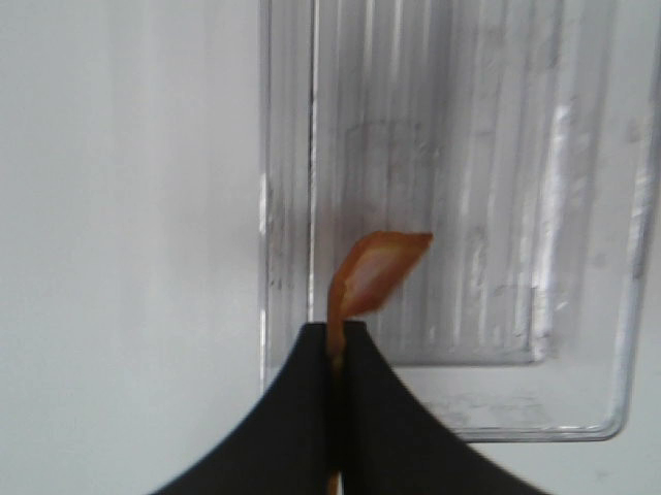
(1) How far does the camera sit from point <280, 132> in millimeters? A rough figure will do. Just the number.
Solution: 211
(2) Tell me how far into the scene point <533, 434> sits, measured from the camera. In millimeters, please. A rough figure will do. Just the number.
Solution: 241
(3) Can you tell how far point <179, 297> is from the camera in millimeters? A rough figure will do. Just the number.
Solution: 221
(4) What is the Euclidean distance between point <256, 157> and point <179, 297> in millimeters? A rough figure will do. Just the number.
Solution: 70
